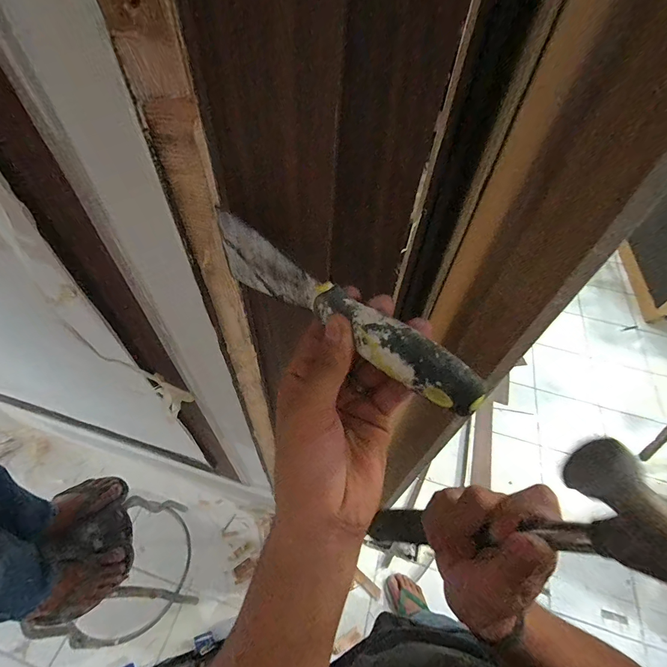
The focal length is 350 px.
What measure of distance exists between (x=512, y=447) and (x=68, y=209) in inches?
69.82

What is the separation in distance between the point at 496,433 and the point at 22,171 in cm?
177.8

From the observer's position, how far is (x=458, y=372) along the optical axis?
0.552ft

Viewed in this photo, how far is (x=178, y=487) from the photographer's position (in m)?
1.444

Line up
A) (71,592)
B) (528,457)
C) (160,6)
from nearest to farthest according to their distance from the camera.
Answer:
1. (160,6)
2. (71,592)
3. (528,457)

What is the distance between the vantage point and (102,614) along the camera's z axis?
1.069m

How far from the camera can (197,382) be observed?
543mm

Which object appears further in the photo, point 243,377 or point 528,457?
point 528,457

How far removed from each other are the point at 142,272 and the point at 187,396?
27.1cm

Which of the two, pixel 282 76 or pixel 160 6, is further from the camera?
pixel 282 76

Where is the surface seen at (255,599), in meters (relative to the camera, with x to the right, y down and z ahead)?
(-0.050, 0.169, 0.220)

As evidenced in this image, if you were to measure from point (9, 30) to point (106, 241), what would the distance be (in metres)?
0.154

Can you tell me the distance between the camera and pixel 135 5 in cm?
14.3

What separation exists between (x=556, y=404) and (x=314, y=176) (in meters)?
1.909

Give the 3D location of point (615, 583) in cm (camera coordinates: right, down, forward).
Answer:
(106.2, 94.4, 131.2)

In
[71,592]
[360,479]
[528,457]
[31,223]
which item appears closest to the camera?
[360,479]

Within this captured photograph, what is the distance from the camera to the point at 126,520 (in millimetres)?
888

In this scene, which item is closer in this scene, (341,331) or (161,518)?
(341,331)

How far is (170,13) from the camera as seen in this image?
0.476 ft

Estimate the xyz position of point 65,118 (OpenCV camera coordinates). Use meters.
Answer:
(-0.190, -0.152, 0.246)

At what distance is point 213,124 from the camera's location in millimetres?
192

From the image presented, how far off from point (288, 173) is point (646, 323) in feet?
8.803

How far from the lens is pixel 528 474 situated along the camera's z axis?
1.526m
